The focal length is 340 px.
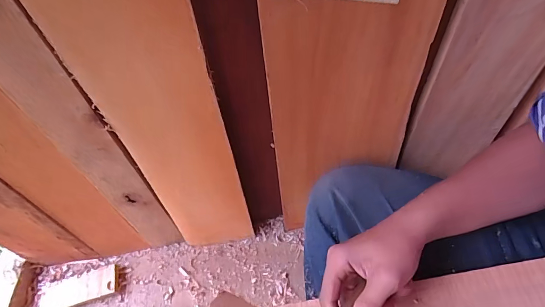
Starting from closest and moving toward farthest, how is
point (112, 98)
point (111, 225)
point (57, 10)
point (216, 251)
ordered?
point (57, 10) → point (112, 98) → point (111, 225) → point (216, 251)

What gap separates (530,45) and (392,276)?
0.286 m

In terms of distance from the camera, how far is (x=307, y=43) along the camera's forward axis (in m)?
0.318

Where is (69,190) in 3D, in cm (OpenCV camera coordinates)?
(-25.8, 4.7, 44.4)

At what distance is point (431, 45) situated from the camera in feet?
1.090

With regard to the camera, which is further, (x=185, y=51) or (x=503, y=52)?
(x=503, y=52)

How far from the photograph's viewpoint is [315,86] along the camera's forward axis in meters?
0.371

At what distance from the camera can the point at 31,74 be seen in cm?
30.4

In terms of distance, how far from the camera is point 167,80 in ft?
1.059

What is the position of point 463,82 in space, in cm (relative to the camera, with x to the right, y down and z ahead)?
(22.0, -8.2, 38.0)

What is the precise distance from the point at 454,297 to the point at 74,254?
564 mm

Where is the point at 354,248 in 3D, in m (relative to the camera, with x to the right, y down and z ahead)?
(0.079, 0.090, 0.321)

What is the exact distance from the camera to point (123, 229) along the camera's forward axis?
0.536 metres

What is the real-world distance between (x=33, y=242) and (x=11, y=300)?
9.8 centimetres

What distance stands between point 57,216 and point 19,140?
0.156 m

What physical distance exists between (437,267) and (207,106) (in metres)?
0.315

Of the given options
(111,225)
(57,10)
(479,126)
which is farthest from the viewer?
(111,225)

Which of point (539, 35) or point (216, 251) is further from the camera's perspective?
point (216, 251)

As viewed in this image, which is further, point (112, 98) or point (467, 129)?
point (467, 129)

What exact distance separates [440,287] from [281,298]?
26.2cm

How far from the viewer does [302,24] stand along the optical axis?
0.294 m

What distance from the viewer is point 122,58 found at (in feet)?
0.980

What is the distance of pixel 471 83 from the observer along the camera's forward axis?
38.3 centimetres
